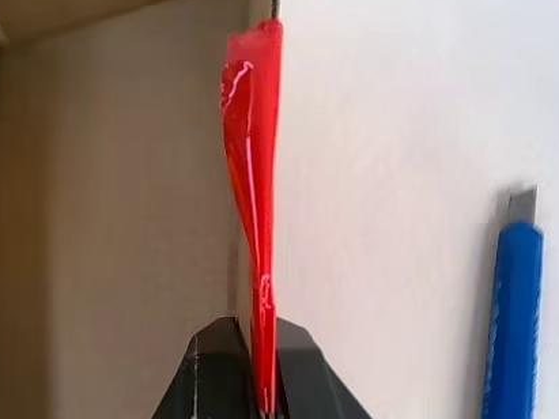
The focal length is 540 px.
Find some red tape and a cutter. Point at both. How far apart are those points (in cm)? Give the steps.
Red tape: pixel (253, 193), depth ≈ 6.9 cm
Cutter: pixel (506, 397), depth ≈ 16.4 cm
Gap in the image plane ≈ 9.6 cm
Depth gap = 16.4 − 6.9 = 9.5 cm
Straight-line distance = √(gap in the image plane² + depth gap²) = √(9.6² + 9.5²) = 13.5 cm
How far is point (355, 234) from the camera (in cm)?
17.9
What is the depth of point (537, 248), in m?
0.170
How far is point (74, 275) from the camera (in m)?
0.165
